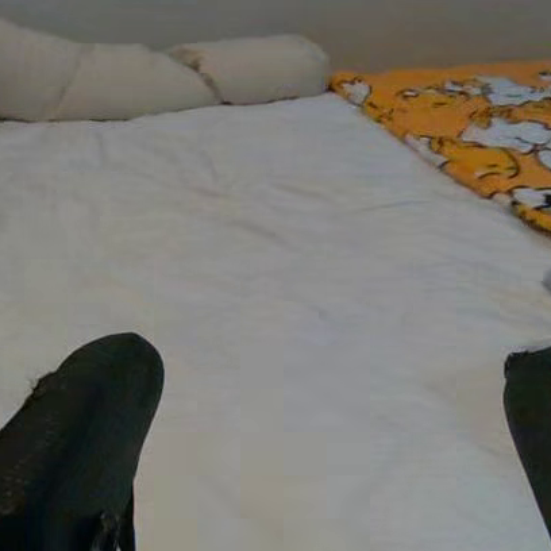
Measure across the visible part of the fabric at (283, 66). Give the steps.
Actual span ≈ 25.0 cm
Edge pixels: (203, 75), (328, 62)
Span in pixels = √((328 - 203)² + (75 - 62)²) = 126 px
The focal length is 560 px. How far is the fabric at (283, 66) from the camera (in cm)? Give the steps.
Distance from the camera = focal length · actual span / span in pixels = 560 · 25.0 / 126 = 111.1 cm
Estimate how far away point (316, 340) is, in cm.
42.9
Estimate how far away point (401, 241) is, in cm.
56.8
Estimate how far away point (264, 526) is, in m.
0.29
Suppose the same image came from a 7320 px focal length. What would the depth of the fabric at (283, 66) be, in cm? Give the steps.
Distance from the camera = focal length · actual span / span in pixels = 7320 · 25.0 / 126 = 1452.4 cm
